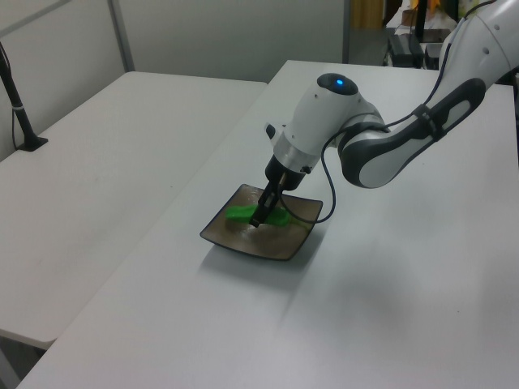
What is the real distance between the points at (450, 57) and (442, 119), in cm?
10.1
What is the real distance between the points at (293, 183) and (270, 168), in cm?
5.3
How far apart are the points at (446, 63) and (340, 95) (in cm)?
17.5
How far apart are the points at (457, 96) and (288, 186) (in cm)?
34.0
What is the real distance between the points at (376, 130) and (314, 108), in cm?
11.3
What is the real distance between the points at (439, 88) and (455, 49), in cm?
6.8
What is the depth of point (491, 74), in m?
0.789
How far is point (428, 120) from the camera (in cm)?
79.1
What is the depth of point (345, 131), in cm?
87.0
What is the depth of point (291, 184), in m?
0.948
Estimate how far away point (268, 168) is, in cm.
95.9
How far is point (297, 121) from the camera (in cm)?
87.0
